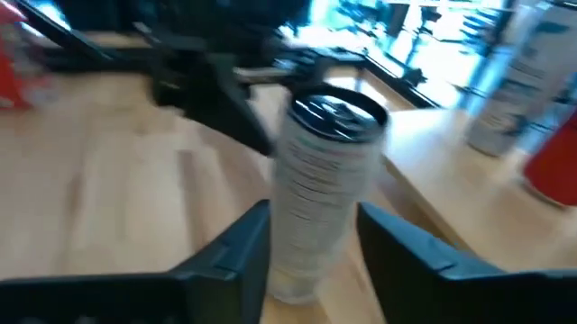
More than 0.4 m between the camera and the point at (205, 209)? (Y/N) N
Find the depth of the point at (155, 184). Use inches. 11.8 in
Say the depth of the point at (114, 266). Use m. 0.226 m
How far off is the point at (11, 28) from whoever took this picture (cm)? 31.4 cm
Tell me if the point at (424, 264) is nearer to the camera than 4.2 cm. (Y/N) N
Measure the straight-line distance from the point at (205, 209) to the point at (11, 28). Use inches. 11.5 in
